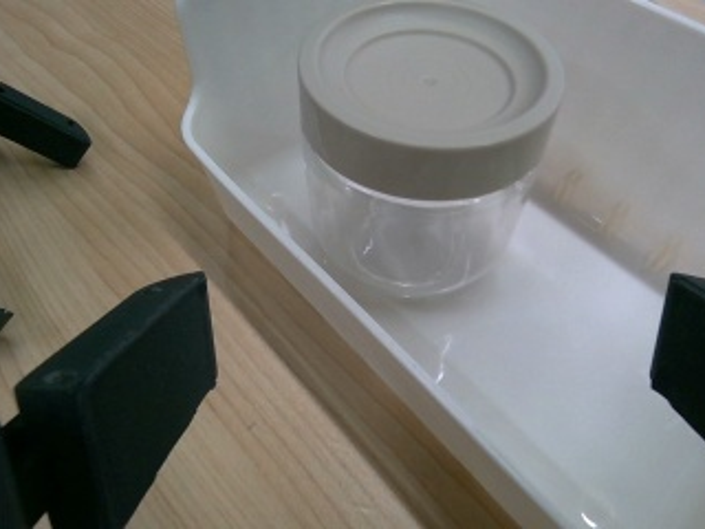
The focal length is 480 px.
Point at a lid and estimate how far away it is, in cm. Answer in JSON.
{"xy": [430, 78], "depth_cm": 14.5}
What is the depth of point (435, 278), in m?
0.177
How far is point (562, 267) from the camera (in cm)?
20.9
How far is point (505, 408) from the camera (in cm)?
17.3
